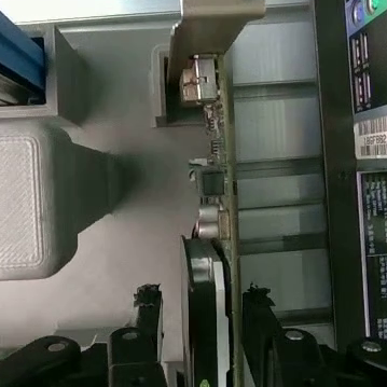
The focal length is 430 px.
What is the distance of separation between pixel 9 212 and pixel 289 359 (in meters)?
0.067

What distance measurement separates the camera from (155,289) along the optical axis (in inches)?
5.80

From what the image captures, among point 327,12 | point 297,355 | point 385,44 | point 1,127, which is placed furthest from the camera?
point 327,12

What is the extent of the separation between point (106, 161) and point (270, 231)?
0.092m

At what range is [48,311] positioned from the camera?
0.216m

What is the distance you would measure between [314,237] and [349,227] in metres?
0.021

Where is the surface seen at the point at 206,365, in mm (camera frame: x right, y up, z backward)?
(4, -57, -142)

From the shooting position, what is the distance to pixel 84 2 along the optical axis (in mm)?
213

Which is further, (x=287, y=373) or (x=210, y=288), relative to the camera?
(x=210, y=288)

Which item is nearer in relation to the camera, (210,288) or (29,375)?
(29,375)

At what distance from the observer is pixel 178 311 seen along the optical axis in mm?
220

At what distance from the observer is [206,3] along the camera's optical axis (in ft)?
0.302

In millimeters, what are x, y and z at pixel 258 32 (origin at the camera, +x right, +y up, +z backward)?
(33, 83, -217)

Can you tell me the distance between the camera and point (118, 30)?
21.1 cm

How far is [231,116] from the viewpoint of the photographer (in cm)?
13.7

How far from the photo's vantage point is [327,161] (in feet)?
0.681

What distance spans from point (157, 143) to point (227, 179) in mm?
87
